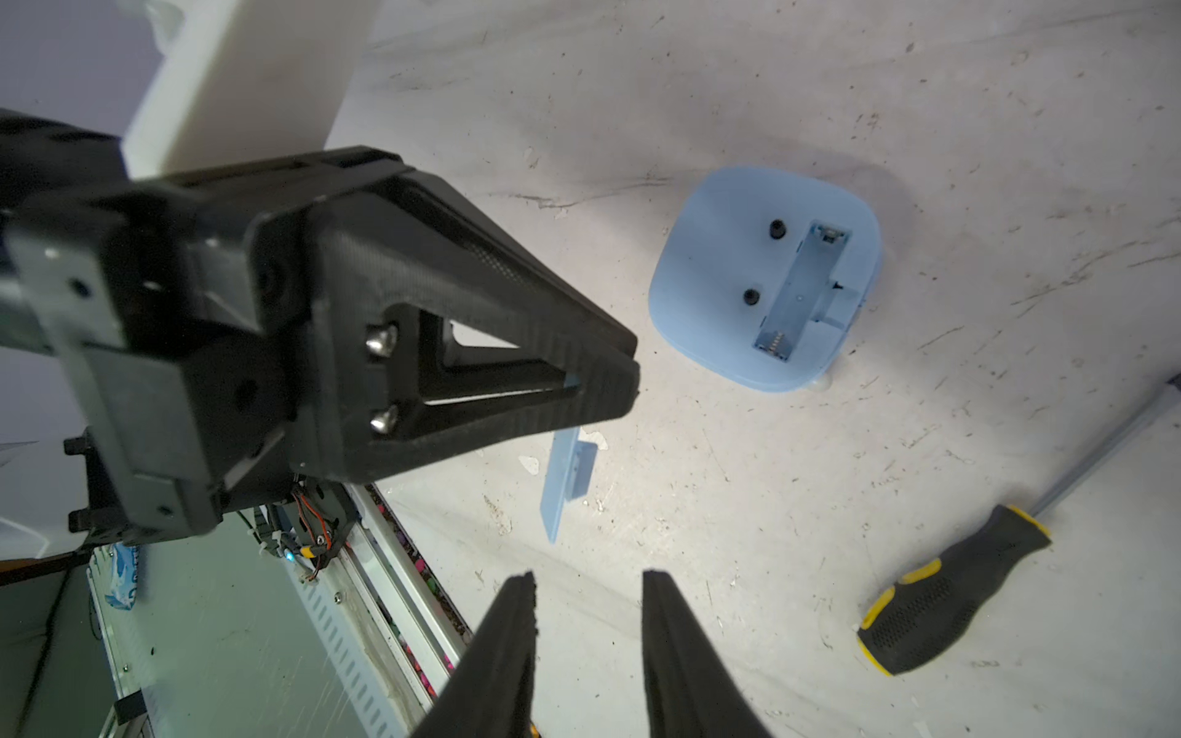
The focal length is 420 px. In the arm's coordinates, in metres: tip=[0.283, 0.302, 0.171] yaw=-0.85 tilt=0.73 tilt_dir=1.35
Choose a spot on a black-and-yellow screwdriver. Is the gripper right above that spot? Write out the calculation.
Black-and-yellow screwdriver: pixel (951, 588)
Where the gripper would land: (714, 486)
Offset right in the image ≈ 0.096 m
Offset up in the image ≈ -0.026 m
Image right, in the arm's axes = (cos(yaw), sin(yaw)) = (cos(-0.85), sin(-0.85)) = (0.660, -0.751)
Image up, in the arm's axes = (-sin(yaw), cos(yaw)) = (0.751, 0.660)
Move = offset right * image right + offset up * image up = 0.096 * (0.660, -0.751) + (-0.026) * (0.751, 0.660) = (0.044, -0.089) m
Goal = tip + move = (0.283, 0.302) + (0.044, -0.089) = (0.327, 0.213) m
Distance to move = sqrt(0.044^2 + (-0.089)^2) = 0.099 m
Lined up (within 0.02 m)? 0.099 >= 0.02, so no
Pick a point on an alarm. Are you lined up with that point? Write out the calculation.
Alarm: pixel (723, 289)
Where the gripper would land: (714, 486)
Offset right in the image ≈ 0.014 m
Offset up in the image ≈ 0.094 m
Image right, in the arm's axes = (cos(yaw), sin(yaw)) = (cos(-0.85), sin(-0.85)) = (0.660, -0.751)
Image up, in the arm's axes = (-sin(yaw), cos(yaw)) = (0.751, 0.660)
Move = offset right * image right + offset up * image up = 0.014 * (0.660, -0.751) + 0.094 * (0.751, 0.660) = (0.080, 0.052) m
Goal = tip + move = (0.283, 0.302) + (0.080, 0.052) = (0.363, 0.354) m
Distance to move = sqrt(0.080^2 + 0.052^2) = 0.095 m
Lined up (within 0.02 m)? 0.095 >= 0.02, so no
